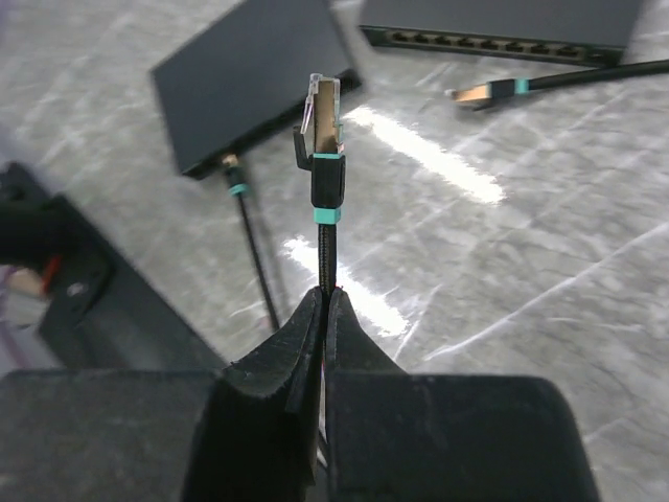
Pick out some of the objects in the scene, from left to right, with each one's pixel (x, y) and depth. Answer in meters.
1. black network switch: [246, 76], 0.304 m
2. black network switch: [591, 32], 0.218 m

